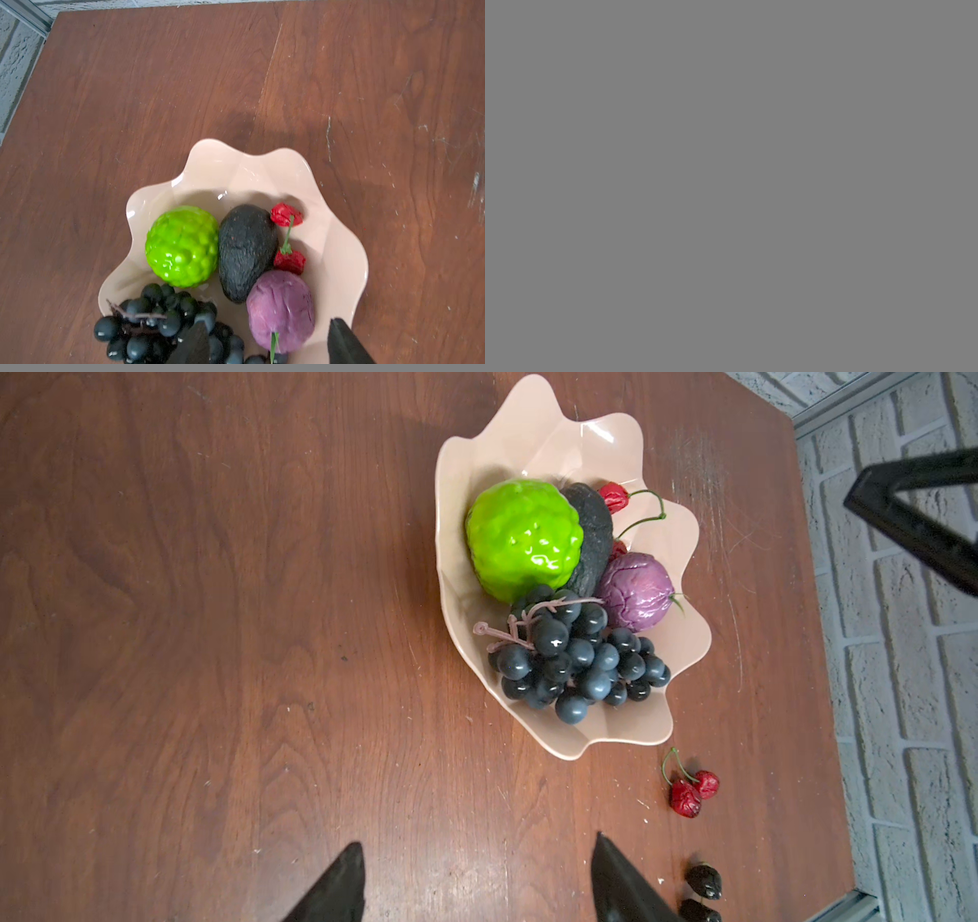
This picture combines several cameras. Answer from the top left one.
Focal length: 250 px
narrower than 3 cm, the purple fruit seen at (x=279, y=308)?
No
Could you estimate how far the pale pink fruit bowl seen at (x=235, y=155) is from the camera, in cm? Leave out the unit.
25.2
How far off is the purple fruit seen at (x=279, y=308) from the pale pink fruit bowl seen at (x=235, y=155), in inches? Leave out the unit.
5.5
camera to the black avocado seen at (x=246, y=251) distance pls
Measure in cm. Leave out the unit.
22.5
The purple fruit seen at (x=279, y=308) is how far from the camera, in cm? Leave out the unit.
19.2
